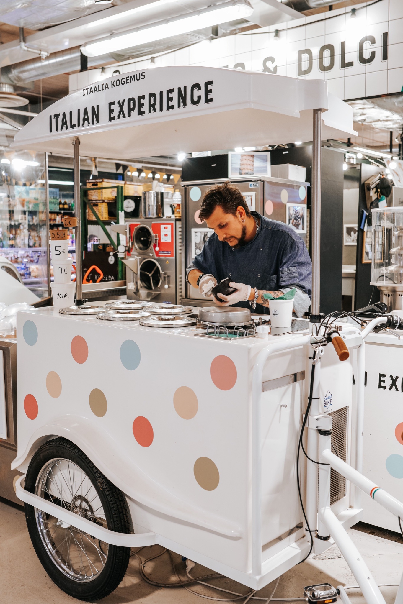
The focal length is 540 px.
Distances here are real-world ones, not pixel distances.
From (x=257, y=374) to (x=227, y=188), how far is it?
4.62ft

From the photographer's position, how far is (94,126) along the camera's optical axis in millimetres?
2361

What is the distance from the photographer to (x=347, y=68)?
496 cm

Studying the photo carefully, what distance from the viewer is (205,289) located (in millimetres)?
2578

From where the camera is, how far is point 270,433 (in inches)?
71.1

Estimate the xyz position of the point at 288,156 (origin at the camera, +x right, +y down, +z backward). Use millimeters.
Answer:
(895, -1488, -5520)

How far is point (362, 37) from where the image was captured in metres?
4.86

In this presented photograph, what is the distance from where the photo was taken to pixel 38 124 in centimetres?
270

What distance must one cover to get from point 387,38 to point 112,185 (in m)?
4.40

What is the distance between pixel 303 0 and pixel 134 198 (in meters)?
3.60

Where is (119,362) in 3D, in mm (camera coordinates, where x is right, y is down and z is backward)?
(-323, 240, -2133)

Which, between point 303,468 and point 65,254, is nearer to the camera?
point 303,468

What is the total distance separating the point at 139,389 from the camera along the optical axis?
6.82 feet

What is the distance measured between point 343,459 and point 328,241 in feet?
11.7

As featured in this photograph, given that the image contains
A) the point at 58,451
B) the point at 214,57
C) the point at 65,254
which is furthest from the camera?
the point at 214,57

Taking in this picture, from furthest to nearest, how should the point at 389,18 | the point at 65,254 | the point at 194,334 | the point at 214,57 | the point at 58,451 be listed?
the point at 214,57
the point at 389,18
the point at 65,254
the point at 58,451
the point at 194,334

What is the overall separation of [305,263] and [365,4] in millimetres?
3306

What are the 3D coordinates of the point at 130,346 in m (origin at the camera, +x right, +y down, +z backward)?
(-0.28, 0.17, -2.09)

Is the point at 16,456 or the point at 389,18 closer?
the point at 16,456

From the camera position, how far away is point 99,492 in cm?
211

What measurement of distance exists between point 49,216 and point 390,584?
987 cm

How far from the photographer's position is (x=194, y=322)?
85.7 inches
